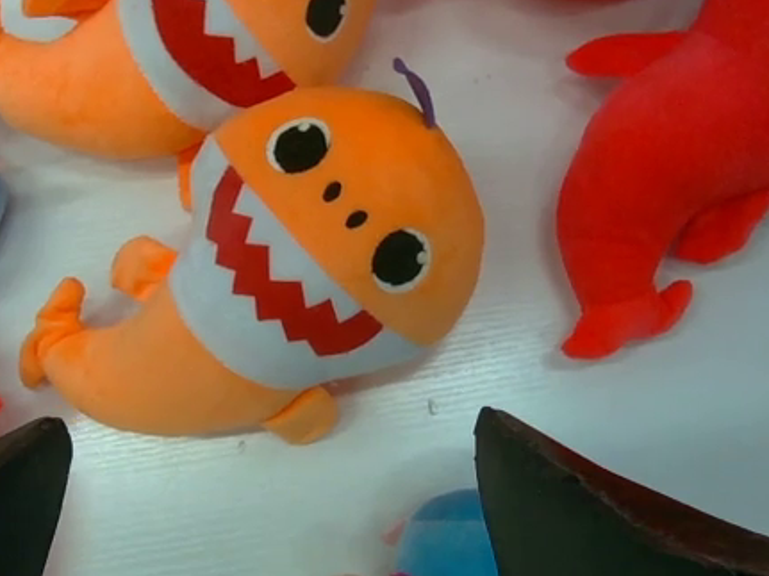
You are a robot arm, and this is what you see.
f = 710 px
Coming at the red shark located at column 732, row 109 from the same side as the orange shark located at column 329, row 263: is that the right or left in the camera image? Left.
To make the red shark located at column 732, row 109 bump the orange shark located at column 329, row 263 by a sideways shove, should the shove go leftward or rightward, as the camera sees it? Leftward.
